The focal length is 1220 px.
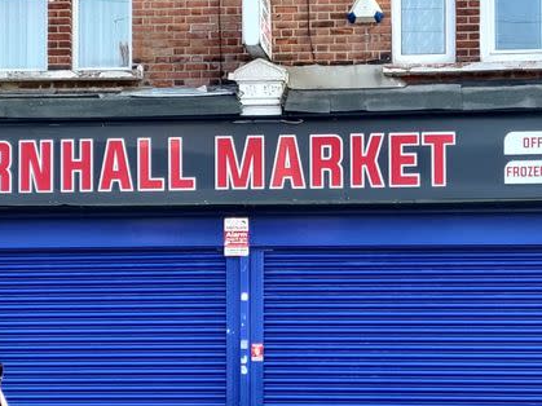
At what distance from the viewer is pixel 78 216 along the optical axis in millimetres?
11144

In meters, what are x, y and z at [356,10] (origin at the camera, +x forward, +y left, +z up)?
(11.24, -0.79, 1.77)

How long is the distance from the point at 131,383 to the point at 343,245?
2.33m

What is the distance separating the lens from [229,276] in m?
11.0

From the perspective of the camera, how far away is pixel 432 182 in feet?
35.0

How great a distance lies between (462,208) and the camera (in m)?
10.8

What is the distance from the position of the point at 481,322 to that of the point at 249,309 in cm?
209

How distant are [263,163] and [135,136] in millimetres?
1193

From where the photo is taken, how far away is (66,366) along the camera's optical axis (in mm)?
11229

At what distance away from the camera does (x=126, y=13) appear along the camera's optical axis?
38.6ft

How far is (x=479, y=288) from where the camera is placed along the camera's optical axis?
1092cm

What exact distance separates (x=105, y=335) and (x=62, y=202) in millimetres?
1299

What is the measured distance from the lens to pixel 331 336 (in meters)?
11.0

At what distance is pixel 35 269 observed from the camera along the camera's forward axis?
11284 millimetres

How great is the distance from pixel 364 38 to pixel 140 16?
2.14 metres

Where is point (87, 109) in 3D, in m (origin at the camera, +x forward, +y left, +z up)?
(11.00, 1.66, 0.85)

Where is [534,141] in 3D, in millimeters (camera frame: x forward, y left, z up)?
(10601, -2292, 534)

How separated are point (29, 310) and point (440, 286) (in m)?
3.79
